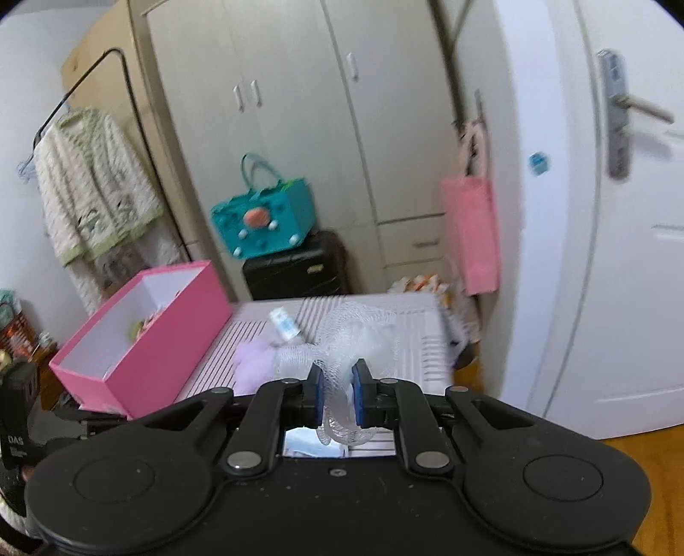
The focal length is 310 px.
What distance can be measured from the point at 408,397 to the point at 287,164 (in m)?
1.123

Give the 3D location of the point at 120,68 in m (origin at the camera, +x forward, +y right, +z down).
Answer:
(0.927, -1.004, -1.063)

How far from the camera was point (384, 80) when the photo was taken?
867 mm

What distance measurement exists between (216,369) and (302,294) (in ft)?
2.237

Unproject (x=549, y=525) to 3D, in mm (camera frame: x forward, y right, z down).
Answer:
(32, 33, 36)

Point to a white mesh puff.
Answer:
(354, 338)

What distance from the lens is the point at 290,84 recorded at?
2.971 feet

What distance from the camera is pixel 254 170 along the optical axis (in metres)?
1.092

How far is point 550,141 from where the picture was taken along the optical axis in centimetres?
37.4

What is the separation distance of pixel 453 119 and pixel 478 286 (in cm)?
60.9

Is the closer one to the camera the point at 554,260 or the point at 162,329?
the point at 162,329

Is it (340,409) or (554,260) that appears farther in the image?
(554,260)

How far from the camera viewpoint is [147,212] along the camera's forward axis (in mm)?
1192

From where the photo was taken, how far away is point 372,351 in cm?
14.5

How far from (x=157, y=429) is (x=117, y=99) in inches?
66.32

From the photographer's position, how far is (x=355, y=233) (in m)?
1.189

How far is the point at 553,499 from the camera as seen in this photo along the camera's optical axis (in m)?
0.037

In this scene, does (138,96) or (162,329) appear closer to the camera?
(162,329)
